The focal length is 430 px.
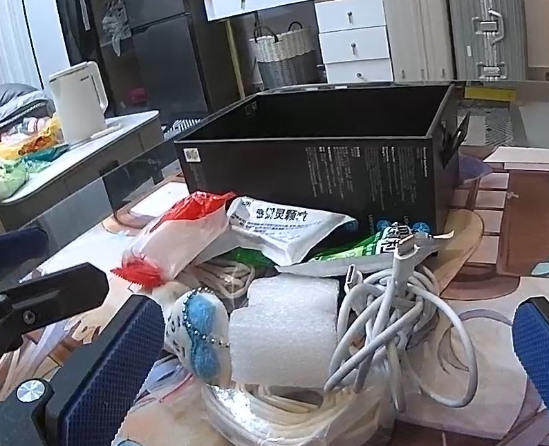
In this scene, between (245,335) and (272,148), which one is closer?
(245,335)

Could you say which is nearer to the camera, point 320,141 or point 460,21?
point 320,141

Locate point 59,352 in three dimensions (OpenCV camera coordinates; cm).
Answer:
(-13.5, 8.1, 23.0)

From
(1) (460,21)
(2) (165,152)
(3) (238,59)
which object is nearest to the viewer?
(2) (165,152)

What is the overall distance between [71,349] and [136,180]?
27.4 centimetres

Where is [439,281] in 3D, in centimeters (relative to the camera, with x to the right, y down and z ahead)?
(8.8, 3.3, 21.6)

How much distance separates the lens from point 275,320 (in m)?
0.15

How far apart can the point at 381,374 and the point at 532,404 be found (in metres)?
0.07

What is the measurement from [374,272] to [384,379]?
5.3cm

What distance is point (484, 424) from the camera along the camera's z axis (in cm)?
13.6

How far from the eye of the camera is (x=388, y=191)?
229mm

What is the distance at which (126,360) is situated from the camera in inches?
3.60

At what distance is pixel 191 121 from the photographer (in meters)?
2.55

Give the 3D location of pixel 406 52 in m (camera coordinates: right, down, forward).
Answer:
(0.607, -0.803, 1.809)

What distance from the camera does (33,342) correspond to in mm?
241

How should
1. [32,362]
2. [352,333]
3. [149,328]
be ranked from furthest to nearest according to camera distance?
[32,362] → [352,333] → [149,328]

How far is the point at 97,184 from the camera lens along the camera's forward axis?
1.626ft

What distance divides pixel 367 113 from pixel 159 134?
1.04 meters

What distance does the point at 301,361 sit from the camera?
13.6cm

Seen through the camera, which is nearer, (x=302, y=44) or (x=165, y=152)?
(x=165, y=152)

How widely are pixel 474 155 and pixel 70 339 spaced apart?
1.139 feet

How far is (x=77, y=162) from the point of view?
1.00 metres

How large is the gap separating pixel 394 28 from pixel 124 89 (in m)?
1.94
